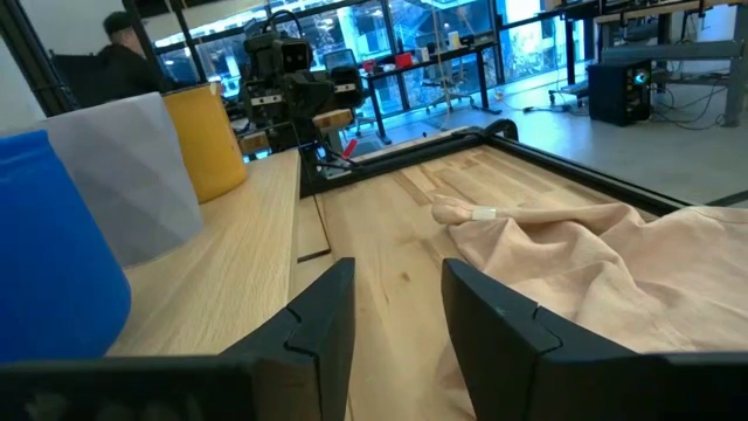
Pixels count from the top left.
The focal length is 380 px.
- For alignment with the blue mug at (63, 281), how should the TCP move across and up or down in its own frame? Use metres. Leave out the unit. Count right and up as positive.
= [-0.125, -0.019]
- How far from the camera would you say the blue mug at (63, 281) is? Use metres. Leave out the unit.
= 0.140
